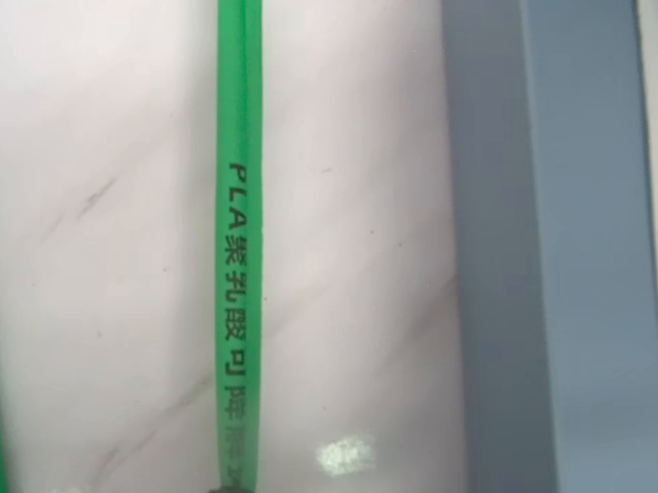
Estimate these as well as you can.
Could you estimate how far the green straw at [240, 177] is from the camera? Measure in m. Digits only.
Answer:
0.108
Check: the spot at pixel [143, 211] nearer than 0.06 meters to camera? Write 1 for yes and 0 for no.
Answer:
0
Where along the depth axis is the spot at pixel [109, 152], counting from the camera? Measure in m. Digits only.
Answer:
0.110
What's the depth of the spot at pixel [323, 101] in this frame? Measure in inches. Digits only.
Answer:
5.0
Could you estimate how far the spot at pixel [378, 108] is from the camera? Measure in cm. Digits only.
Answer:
13.0
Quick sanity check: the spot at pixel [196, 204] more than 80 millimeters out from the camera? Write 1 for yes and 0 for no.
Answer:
1
